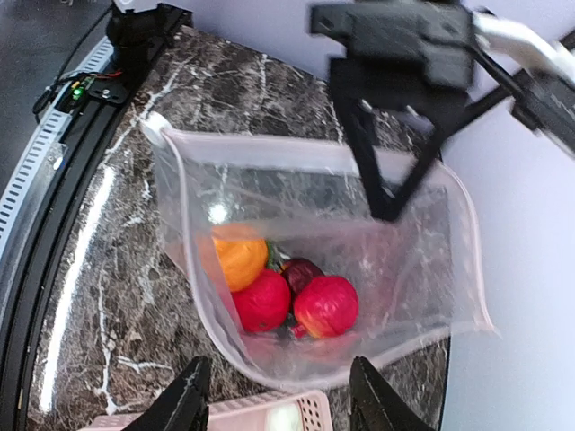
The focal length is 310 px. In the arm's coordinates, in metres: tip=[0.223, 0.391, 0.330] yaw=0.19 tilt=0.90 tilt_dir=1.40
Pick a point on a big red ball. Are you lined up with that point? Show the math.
Big red ball: at (262, 304)
Where the gripper would land if lowered vertically: (181, 340)
Offset right in the picture ≈ 0.075 m
Offset up in the picture ≈ 0.045 m
Picture right, in the arm's axes = (cos(yaw), sin(yaw)) = (cos(0.19), sin(0.19)) = (0.982, 0.189)
Picture up, in the arm's axes = (-sin(yaw), cos(yaw)) = (-0.189, 0.982)
Move = offset right × picture right + offset up × picture up = 0.075 × (0.982, 0.189) + 0.045 × (-0.189, 0.982) = (0.065, 0.058) m
Target = tip + move = (0.223, 0.391) + (0.065, 0.058) = (0.288, 0.449) m
Length of the move = √(0.065² + 0.058²) = 0.087 m
Lined up (within 0.02 m)? 0.087 ≥ 0.02, so no
